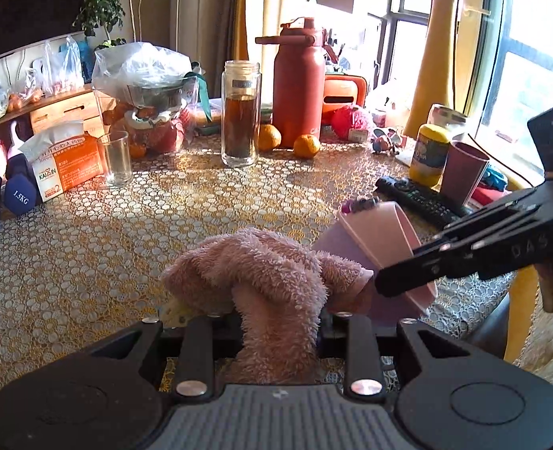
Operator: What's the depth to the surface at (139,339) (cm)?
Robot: The depth is 8 cm.
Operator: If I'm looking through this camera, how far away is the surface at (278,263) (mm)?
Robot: I'd say 119 mm.
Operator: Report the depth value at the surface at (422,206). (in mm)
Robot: Its depth is about 420 mm.
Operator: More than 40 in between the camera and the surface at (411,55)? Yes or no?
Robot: Yes
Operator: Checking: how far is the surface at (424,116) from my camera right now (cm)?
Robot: The surface at (424,116) sits about 94 cm away.
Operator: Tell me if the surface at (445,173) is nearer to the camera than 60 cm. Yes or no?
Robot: Yes
